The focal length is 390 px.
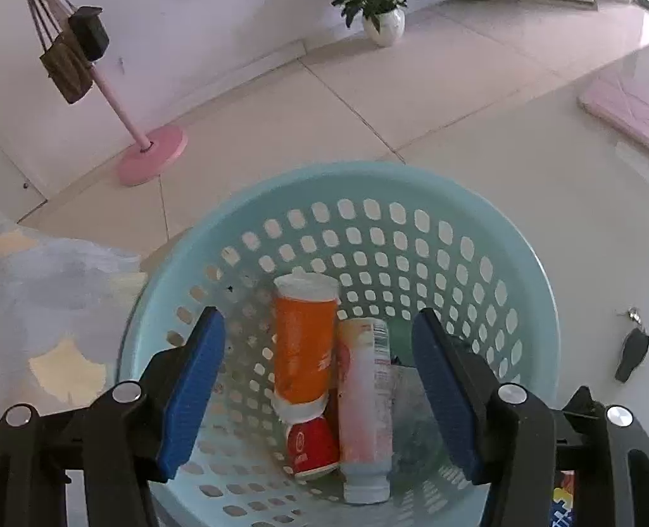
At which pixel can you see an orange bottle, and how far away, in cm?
[304,350], 31.7 cm

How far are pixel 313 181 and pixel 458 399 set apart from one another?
0.220 metres

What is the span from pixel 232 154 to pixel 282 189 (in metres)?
1.200

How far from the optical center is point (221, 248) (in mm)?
286

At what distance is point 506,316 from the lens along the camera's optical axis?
211mm

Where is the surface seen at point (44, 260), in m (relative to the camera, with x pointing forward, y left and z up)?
(0.234, 0.206, -0.004)

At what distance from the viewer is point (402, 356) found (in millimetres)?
373

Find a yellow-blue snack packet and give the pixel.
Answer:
[563, 515]

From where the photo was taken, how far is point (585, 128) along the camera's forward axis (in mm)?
542

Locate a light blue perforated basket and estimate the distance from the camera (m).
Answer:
(513, 243), 0.201 m

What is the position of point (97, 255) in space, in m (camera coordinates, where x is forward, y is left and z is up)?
(0.279, 0.183, 0.002)

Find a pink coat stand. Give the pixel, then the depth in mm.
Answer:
(152, 151), 1534 mm

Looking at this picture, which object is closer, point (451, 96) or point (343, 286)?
point (343, 286)

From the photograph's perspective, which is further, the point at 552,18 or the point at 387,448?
the point at 552,18

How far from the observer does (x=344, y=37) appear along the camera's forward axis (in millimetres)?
1677

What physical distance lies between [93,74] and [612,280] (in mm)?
1593

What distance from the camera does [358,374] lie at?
32.5 centimetres

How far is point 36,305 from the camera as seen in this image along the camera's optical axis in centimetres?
19.7

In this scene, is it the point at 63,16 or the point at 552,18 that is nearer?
the point at 63,16

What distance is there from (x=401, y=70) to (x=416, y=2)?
0.630 metres

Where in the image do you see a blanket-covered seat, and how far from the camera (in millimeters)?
(25,293), 202 millimeters

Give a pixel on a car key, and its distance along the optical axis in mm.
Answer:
(633, 350), 343 mm

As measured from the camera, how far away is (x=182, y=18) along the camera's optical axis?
1.329m
